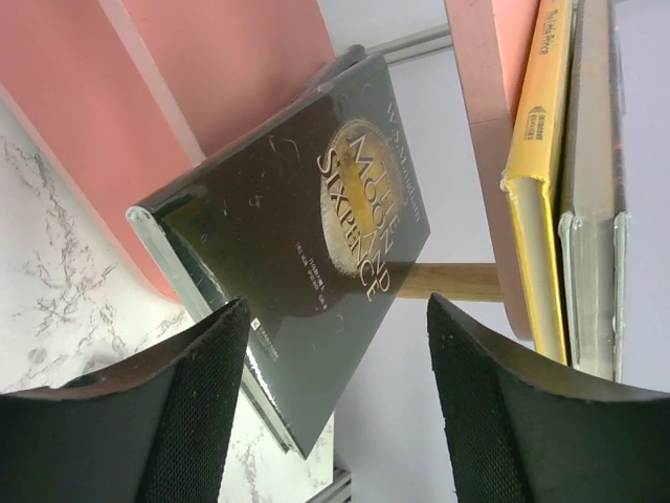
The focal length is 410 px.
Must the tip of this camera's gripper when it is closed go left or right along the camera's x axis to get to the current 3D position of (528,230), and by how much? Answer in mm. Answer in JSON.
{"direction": "right", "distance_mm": 64}

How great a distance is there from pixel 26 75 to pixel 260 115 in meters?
0.189

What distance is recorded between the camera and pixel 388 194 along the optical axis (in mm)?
287

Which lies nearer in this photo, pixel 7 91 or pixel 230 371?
pixel 230 371

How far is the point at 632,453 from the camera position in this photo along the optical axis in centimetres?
4.8

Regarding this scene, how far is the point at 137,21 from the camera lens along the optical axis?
0.668 ft

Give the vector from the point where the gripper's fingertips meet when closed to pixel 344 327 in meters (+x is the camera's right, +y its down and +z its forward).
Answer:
(0.004, 0.025, 0.090)

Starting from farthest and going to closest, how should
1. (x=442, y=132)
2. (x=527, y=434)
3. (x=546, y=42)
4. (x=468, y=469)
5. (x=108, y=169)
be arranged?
(x=442, y=132)
(x=108, y=169)
(x=546, y=42)
(x=468, y=469)
(x=527, y=434)

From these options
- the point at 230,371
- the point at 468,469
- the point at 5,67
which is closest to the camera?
the point at 468,469

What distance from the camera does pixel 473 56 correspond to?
0.473ft

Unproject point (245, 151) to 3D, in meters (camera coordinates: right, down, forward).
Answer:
(-0.042, -0.044, 0.178)

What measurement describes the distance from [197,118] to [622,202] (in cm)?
21.0

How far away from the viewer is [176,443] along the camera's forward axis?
3.31 inches

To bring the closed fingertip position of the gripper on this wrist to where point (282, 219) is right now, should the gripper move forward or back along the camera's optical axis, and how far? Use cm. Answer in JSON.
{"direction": "forward", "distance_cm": 4.6}

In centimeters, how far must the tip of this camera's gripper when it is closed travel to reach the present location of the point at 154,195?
7.9

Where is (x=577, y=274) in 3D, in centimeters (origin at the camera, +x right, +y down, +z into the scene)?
(8.2, 0.7, 14.1)

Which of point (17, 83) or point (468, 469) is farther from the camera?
point (17, 83)

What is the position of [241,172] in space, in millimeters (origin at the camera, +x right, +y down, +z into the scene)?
(-43, -35, 176)

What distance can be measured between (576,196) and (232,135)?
198 millimetres

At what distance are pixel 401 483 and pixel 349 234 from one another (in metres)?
0.587

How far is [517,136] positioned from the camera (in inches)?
5.40

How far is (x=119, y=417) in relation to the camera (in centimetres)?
6.3

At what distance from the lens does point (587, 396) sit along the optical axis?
0.207 feet

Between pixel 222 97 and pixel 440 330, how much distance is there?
19.7 centimetres

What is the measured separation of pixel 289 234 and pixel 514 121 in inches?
4.31

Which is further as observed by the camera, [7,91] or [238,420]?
[238,420]

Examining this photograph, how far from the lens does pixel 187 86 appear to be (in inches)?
8.97
